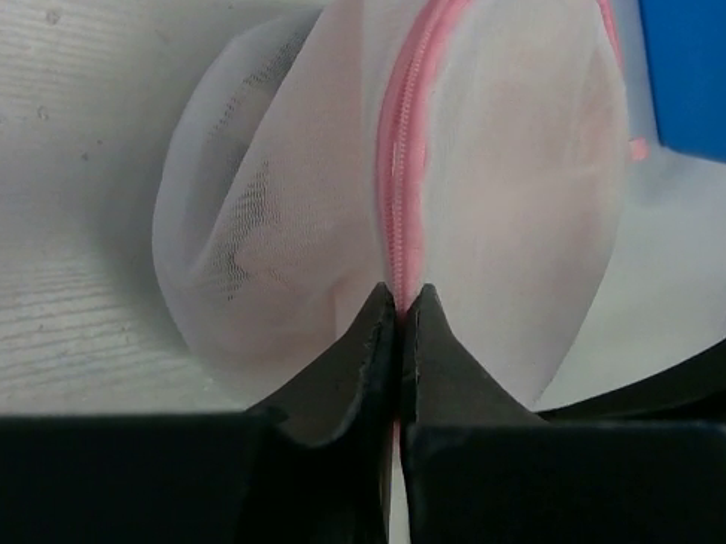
> Distance the end effector must still advance to come level with the bag seen at (339, 201)? (in cm) Number only.
2.3
> Find the left/right offset of the bag seen at (339, 201) relative to the tips of the gripper. (in cm)
left by 2.1
> Please estimate how far the pink zipper seen at (401, 128) lies ahead of the gripper tips along its pointing axis. (in cm) Number only.
1.3
